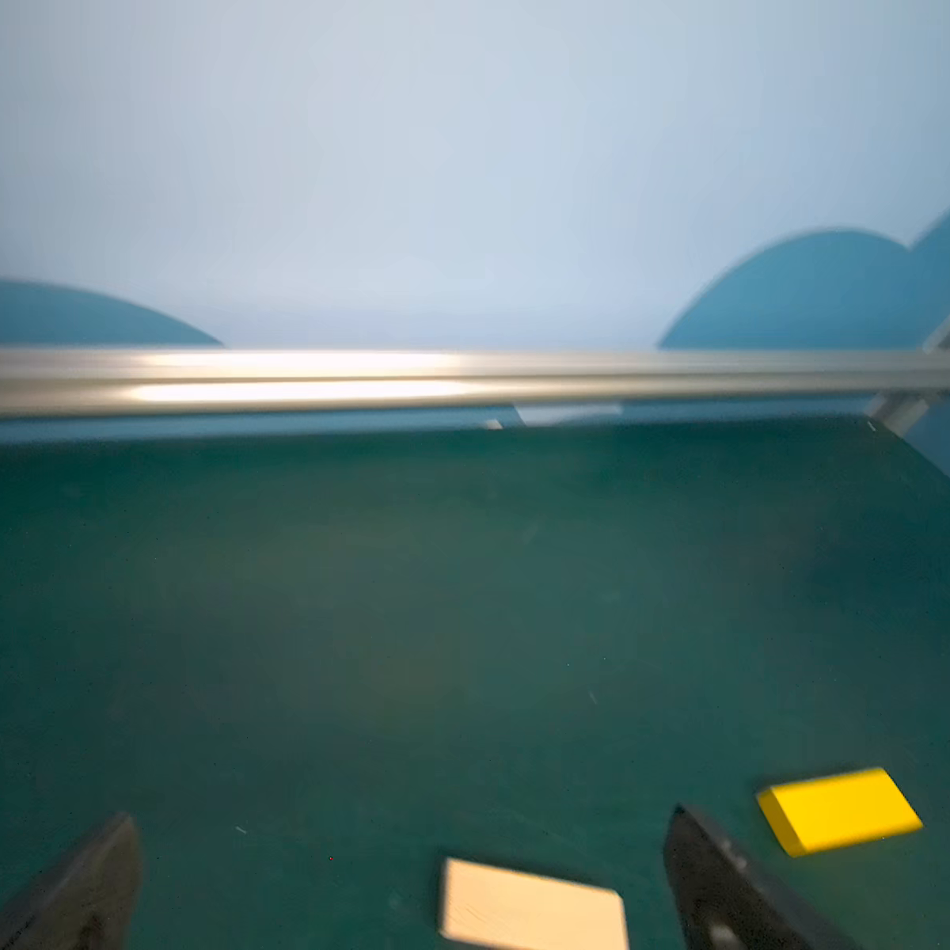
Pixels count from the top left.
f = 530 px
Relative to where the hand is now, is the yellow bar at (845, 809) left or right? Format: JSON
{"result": "right"}
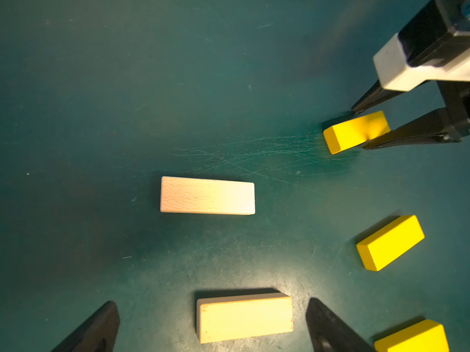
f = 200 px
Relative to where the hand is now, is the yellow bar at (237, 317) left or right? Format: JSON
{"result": "right"}
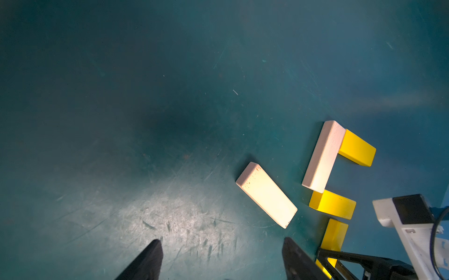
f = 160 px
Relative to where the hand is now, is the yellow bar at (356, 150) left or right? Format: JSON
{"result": "right"}
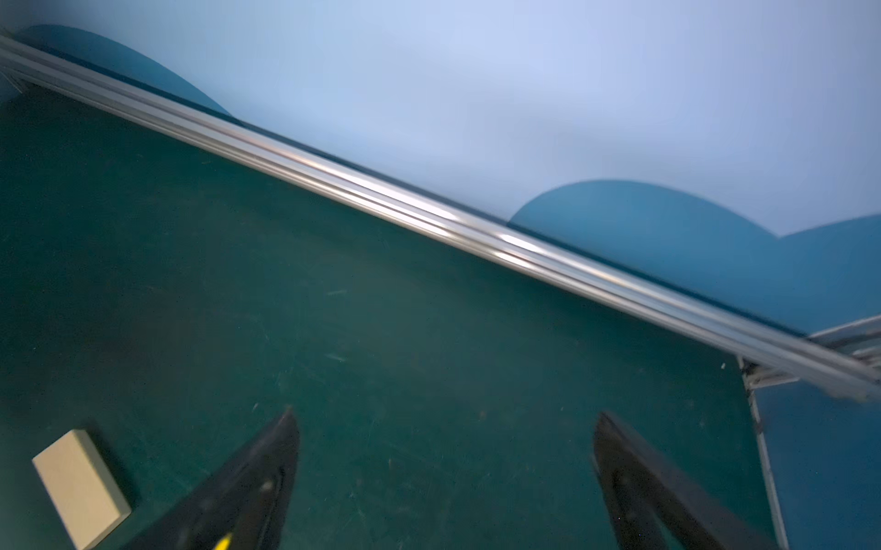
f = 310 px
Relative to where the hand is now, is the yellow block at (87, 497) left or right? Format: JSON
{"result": "left"}
